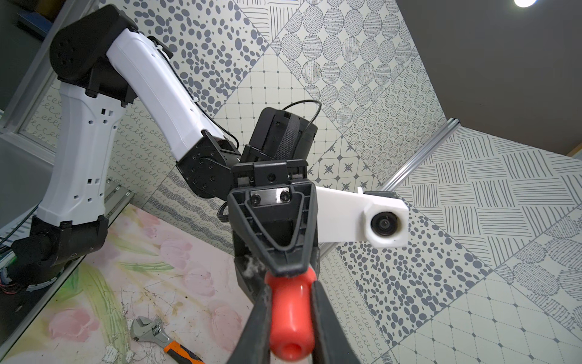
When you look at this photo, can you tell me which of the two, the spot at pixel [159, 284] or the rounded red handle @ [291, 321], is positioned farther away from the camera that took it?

The spot at pixel [159, 284], by depth.

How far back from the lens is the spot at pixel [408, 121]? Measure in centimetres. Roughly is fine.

The depth is 75 centimetres.

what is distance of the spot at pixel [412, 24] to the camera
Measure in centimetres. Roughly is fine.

Maybe 59 centimetres.

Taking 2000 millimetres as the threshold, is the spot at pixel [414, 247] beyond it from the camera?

No.

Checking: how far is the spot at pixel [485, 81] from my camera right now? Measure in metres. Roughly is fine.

That's 0.57 metres.

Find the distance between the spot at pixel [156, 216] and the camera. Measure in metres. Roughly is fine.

The camera is 0.70 metres from the spot at pixel [156, 216].

